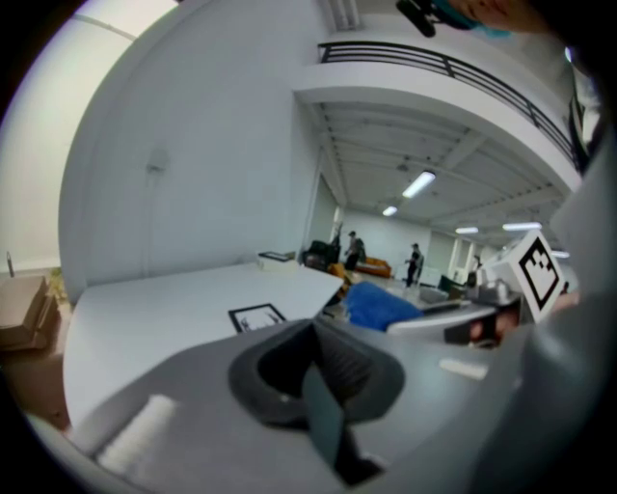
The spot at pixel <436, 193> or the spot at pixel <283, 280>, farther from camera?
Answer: spot at pixel <436, 193>
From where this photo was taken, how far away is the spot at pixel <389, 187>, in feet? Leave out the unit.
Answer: 10.5
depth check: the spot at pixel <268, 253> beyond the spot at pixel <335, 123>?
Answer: no
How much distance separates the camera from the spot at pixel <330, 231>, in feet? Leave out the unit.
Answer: 14.9
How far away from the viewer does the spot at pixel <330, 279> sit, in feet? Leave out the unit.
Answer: 3.0
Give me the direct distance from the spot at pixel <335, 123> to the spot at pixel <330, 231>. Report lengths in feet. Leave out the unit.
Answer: 10.4
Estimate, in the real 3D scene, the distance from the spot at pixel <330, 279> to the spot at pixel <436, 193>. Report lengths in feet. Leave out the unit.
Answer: 11.6
